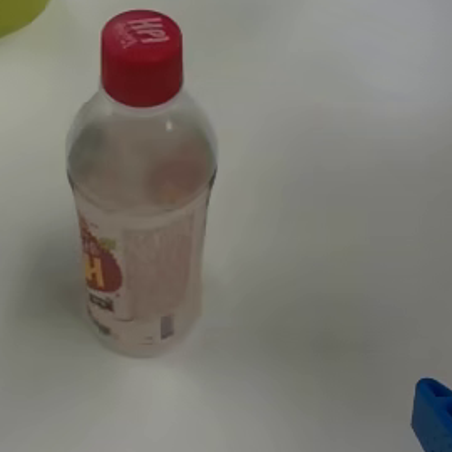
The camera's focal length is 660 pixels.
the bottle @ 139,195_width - 6.3 centimeters
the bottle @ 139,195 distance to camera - 27.3 centimeters
